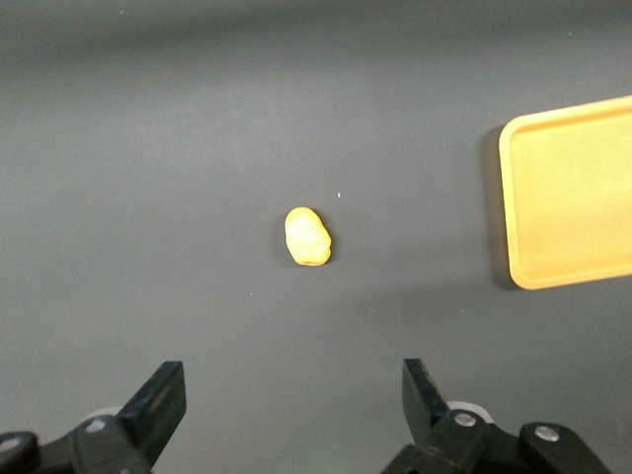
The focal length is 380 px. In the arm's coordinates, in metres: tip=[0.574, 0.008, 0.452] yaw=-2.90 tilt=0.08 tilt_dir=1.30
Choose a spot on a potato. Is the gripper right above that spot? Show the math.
Potato: pixel (308, 238)
Where the gripper would land: (323, 238)
Gap right in the image: about -0.023 m
Gap up in the image: about 0.000 m
Image right, in the arm's axes = (cos(yaw), sin(yaw)) = (cos(-2.90), sin(-2.90)) = (-0.971, -0.239)
Image up, in the arm's axes = (-sin(yaw), cos(yaw)) = (0.239, -0.971)
Move = gap right * image right + gap up * image up = -0.023 * (-0.971, -0.239) + 0.000 * (0.239, -0.971) = (0.022, 0.005) m
New position = tip + move = (0.574, 0.008) + (0.022, 0.005) = (0.596, 0.013) m
Distance to move = sqrt(0.022^2 + 0.005^2) = 0.023 m
Lined up (within 0.02 m)? 0.023 >= 0.02, so no
